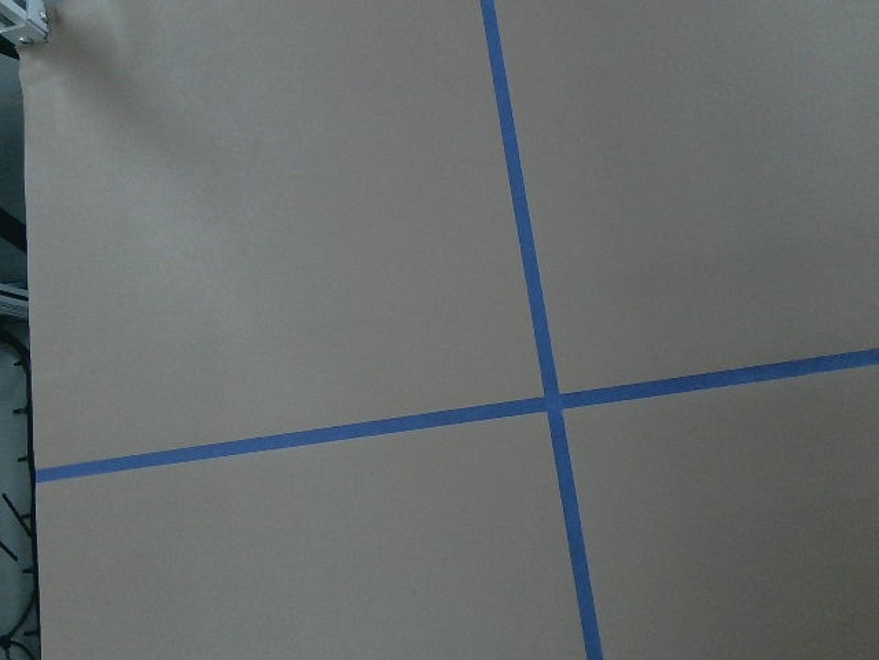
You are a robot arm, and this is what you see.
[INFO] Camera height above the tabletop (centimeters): 43.5
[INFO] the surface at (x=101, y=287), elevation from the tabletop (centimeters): 0.0
